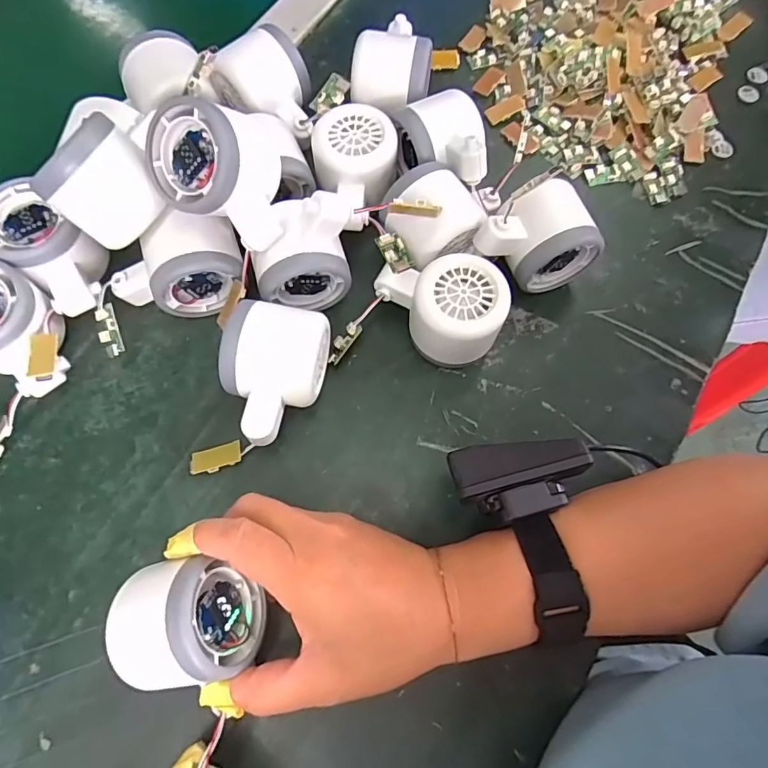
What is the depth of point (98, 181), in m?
0.264
